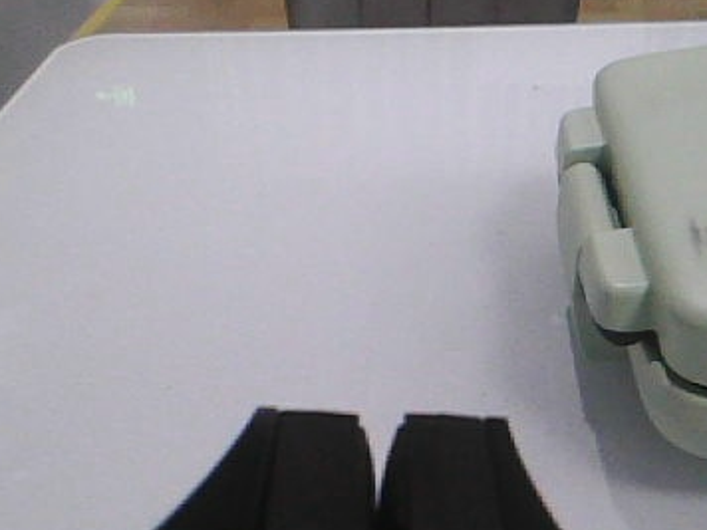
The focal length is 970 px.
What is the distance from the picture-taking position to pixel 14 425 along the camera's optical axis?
18.36 inches

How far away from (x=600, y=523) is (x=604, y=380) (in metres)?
0.09

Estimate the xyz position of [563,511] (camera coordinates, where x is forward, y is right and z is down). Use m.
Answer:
(0.400, 0.086, 0.101)

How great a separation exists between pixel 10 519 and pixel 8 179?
334 millimetres

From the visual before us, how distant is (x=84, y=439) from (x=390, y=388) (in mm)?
145

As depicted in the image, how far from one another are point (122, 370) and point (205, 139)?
0.27 m

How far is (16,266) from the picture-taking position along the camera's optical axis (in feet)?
1.93

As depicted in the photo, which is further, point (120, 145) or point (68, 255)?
point (120, 145)

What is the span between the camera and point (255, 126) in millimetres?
747

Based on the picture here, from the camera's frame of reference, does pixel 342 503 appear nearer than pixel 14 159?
Yes

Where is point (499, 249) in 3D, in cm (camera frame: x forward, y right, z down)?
(57.7, 8.7, -0.9)

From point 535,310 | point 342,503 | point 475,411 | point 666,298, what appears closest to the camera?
point 342,503

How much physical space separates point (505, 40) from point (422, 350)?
0.46 meters

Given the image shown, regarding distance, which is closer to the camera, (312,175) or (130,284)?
(130,284)

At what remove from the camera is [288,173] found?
675 millimetres

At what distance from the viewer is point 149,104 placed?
0.79 m

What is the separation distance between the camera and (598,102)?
0.52 metres

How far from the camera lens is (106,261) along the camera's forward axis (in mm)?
590

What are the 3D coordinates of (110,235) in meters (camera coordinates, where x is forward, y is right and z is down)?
(0.616, -0.152, -0.019)

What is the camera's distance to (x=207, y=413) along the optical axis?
465 millimetres

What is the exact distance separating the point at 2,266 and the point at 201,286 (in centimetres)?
12.6

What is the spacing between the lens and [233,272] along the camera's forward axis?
570 mm

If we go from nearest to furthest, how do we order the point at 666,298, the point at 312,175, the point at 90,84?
the point at 666,298, the point at 312,175, the point at 90,84
